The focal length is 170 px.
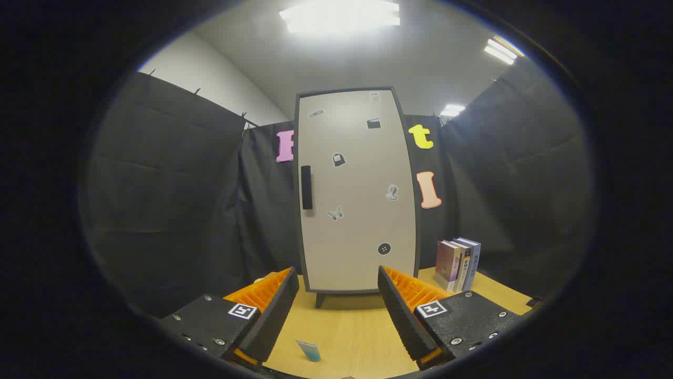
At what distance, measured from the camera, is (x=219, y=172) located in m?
1.133

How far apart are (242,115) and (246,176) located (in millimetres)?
879

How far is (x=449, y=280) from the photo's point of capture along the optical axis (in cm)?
47.1

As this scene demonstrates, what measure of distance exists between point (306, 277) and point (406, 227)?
356 mm

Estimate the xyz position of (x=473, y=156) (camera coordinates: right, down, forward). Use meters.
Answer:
(0.809, -0.281, 0.788)

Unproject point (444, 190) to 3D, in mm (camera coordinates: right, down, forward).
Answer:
(774, -48, 1130)

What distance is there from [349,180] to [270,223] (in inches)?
38.14

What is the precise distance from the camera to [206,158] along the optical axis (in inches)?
38.71

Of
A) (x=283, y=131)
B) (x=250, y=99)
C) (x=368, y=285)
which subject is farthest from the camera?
(x=250, y=99)

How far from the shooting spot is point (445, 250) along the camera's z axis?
0.574 meters

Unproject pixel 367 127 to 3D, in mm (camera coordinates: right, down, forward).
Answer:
(85, -250, 499)

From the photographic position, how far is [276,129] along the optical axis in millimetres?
1472

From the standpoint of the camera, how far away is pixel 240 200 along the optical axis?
1.244 metres

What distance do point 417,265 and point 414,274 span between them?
1.46 inches

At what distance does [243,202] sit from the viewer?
1.244 m

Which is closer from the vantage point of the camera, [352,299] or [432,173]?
[352,299]

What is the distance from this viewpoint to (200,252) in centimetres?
79.2

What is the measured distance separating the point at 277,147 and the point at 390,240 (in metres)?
1.359

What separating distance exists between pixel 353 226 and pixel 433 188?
0.987 metres

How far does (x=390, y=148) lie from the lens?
48.7 centimetres

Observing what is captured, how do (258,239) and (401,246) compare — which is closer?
(401,246)

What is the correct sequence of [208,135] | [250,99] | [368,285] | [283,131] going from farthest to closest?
[250,99] → [283,131] → [208,135] → [368,285]
